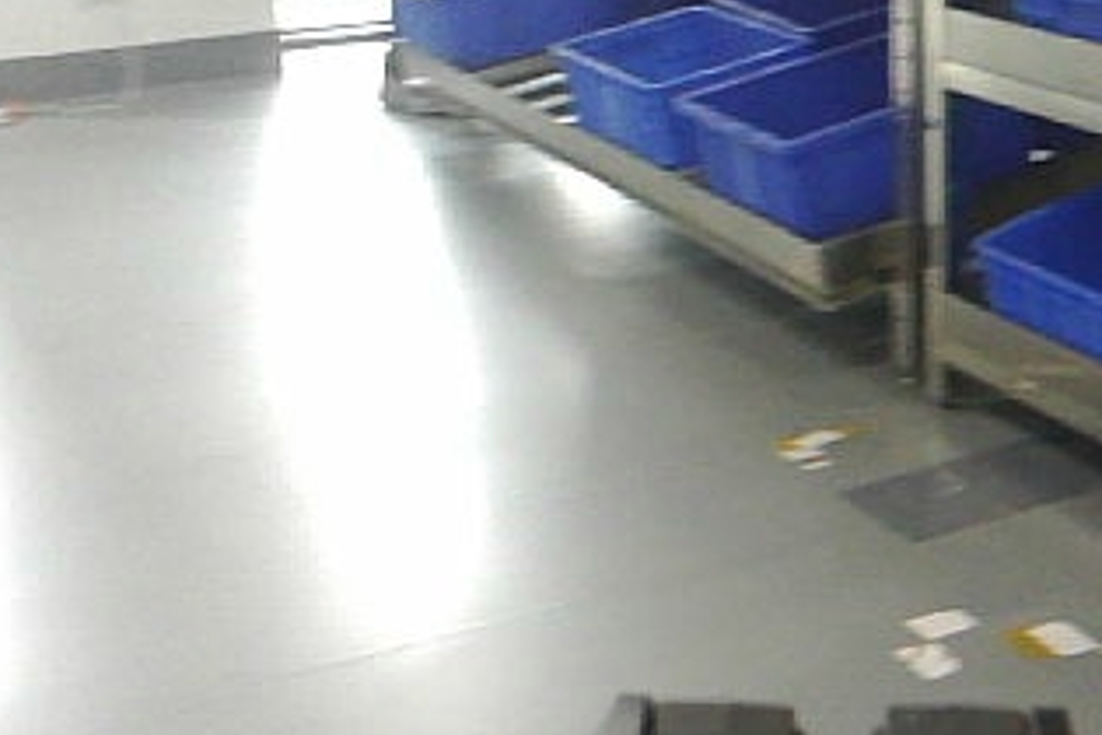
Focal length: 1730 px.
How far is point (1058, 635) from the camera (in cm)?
193.4
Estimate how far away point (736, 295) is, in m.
2.974
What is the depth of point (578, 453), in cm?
240.7
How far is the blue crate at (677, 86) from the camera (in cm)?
303.1
